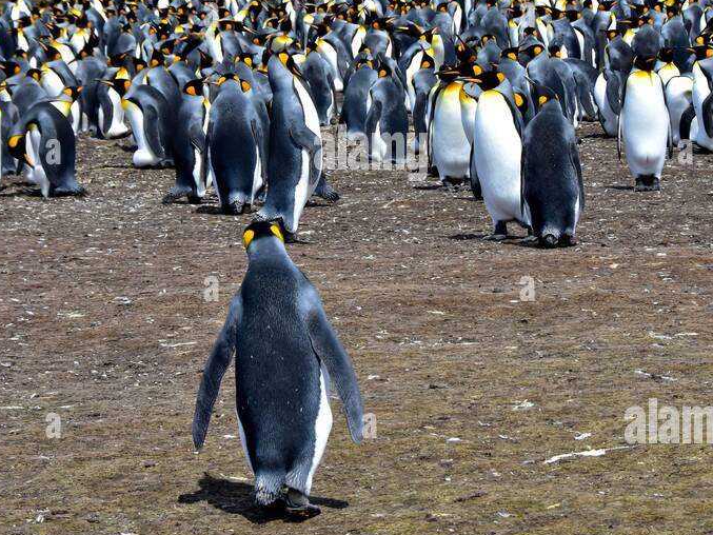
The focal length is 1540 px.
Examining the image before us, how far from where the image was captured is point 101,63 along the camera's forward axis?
2251 centimetres

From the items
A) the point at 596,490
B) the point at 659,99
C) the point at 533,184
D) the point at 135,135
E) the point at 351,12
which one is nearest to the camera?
the point at 596,490

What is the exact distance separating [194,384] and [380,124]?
31.1 feet

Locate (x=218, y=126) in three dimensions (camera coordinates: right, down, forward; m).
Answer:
(-1.21, -1.23, 13.50)

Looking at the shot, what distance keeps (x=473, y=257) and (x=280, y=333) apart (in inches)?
228

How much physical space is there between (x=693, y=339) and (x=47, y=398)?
3493 millimetres

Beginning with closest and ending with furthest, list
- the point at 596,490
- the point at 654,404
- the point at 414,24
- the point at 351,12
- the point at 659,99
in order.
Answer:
1. the point at 596,490
2. the point at 654,404
3. the point at 659,99
4. the point at 414,24
5. the point at 351,12

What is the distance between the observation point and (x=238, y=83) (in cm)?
1373

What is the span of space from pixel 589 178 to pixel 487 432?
9000mm

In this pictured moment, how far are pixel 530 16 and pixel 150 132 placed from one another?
10021mm

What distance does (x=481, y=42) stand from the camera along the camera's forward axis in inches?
772

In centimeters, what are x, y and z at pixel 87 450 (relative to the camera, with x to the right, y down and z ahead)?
(-119, 81, 687)

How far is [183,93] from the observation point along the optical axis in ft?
54.6

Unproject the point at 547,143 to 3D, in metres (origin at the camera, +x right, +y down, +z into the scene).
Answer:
(1.38, -0.90, 11.18)

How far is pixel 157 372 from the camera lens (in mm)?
8503

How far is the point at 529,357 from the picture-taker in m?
8.28

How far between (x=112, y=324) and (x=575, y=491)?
4.40 meters

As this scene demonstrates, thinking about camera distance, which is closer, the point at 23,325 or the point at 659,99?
the point at 23,325

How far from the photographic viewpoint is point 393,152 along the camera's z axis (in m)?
17.5

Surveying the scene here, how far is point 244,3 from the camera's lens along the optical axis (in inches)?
1426

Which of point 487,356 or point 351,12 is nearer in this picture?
point 487,356

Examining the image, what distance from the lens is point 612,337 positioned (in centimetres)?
869
